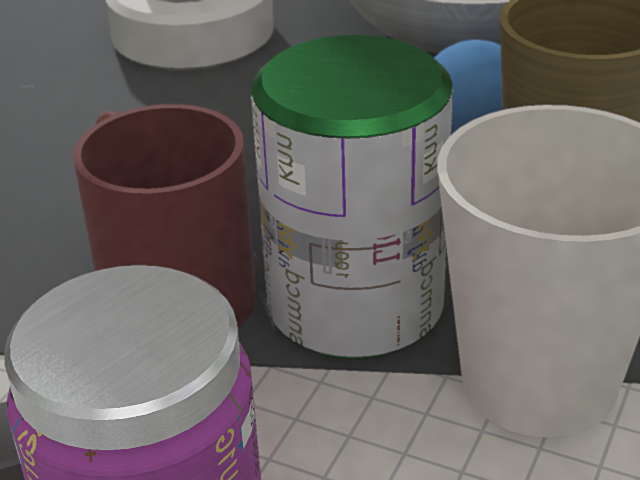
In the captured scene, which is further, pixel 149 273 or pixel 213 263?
pixel 213 263

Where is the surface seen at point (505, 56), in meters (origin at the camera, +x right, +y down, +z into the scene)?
(0.072, -0.072, 0.440)

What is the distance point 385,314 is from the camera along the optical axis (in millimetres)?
434

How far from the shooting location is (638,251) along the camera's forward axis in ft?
1.159

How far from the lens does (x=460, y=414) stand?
0.426 m

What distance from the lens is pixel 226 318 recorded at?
31.6 cm

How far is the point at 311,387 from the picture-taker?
44.1 centimetres

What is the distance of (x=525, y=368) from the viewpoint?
390mm

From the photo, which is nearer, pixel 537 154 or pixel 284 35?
pixel 537 154

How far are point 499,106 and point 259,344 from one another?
0.558 feet

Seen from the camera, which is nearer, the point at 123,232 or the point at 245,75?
the point at 123,232

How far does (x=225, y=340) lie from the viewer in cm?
30.8

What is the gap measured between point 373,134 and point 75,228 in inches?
7.86

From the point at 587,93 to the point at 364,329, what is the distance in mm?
123

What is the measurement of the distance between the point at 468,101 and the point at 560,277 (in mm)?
194

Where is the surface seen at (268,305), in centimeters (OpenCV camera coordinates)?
(-2.1, 2.7, 46.8)

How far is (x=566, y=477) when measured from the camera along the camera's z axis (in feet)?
1.311

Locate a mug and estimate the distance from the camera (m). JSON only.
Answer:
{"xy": [173, 216], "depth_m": 0.420}

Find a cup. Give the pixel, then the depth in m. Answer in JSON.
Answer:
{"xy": [540, 288], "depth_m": 0.361}
